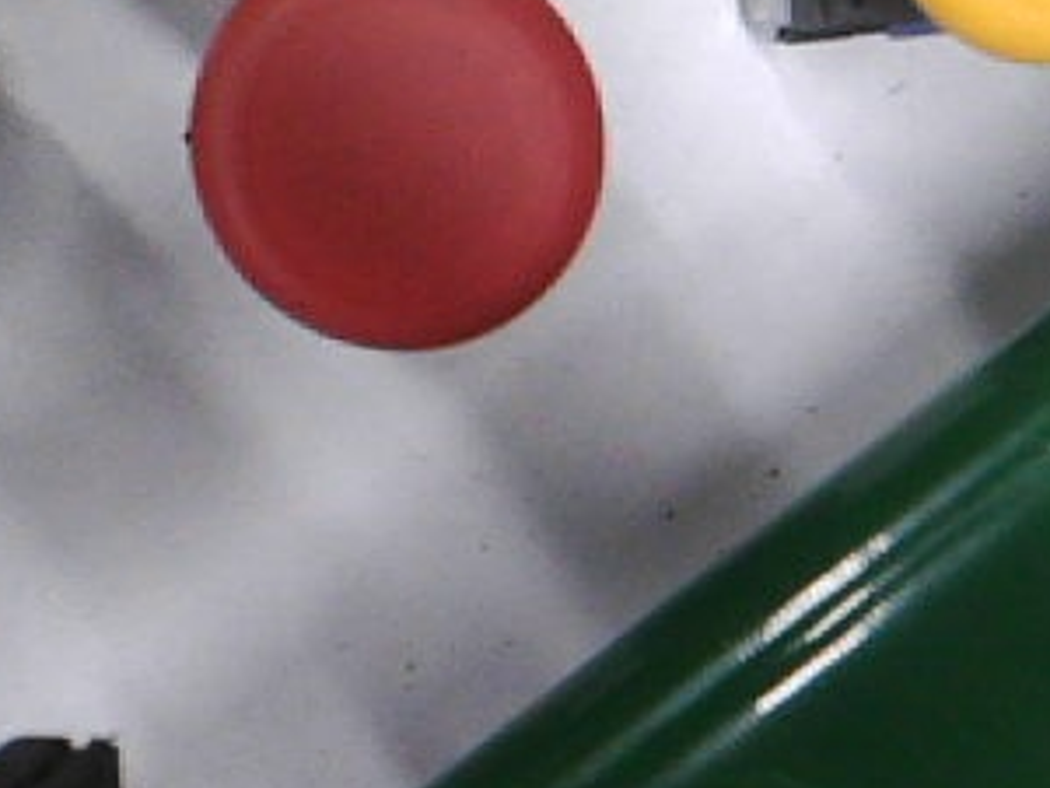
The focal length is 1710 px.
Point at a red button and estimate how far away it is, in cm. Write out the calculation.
Pixel: (393, 138)
Endpoints: (216, 49), (582, 232)
Apparent size = sqrt((582 - 216)**2 + (232 - 49)**2) = 409 px
True size ~ 3.7 cm
Depth = focal length * true size / apparent size = 1710 * 3.7 / 409 = 15.5 cm
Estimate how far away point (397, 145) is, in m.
0.158
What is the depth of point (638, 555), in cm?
25.1
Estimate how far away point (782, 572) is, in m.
0.188
